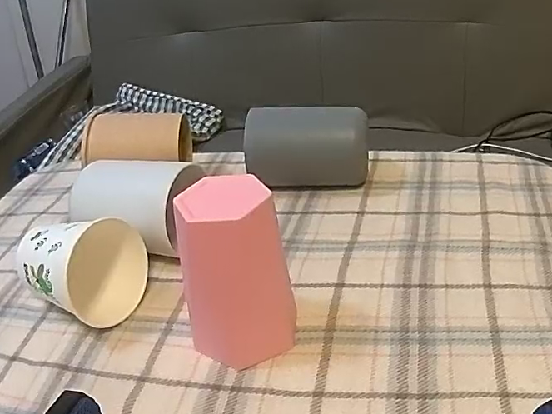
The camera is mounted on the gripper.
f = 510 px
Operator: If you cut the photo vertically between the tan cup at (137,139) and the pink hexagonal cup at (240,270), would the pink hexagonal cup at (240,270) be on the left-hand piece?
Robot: no
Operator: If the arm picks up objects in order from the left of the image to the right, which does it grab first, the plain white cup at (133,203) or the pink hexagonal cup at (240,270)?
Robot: the plain white cup
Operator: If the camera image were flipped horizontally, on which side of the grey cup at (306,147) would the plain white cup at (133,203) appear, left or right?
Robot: right
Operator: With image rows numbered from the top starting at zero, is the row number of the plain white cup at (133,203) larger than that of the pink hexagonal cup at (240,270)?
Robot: no
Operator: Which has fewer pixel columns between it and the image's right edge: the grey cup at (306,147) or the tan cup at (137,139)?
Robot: the grey cup
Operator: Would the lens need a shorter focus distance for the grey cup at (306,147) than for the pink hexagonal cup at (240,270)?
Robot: no
